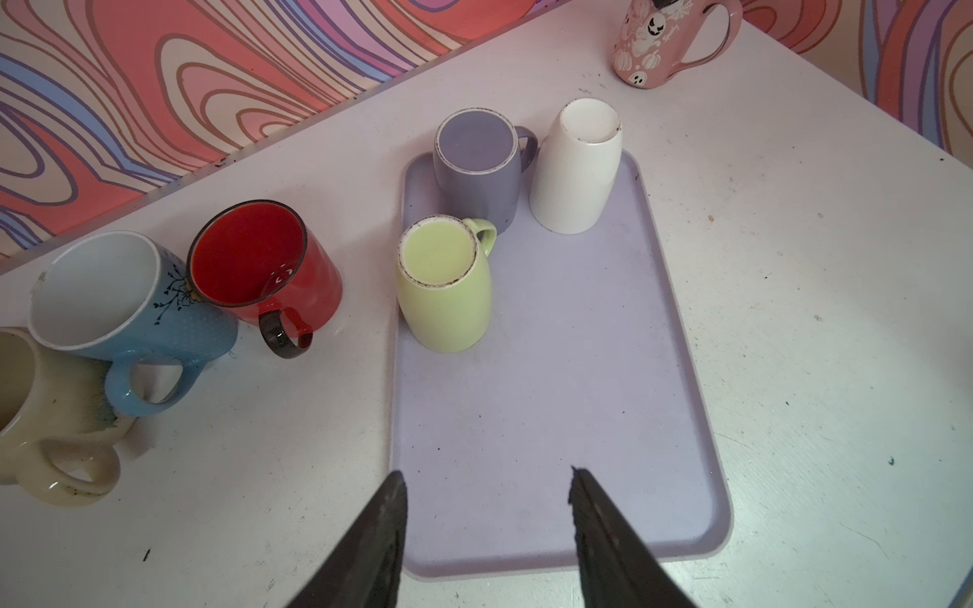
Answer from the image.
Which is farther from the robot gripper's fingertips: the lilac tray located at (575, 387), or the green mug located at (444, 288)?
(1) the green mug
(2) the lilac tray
(2) the lilac tray
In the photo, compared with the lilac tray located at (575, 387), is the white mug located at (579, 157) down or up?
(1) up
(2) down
(1) up
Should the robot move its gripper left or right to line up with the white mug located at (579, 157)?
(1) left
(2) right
(2) right
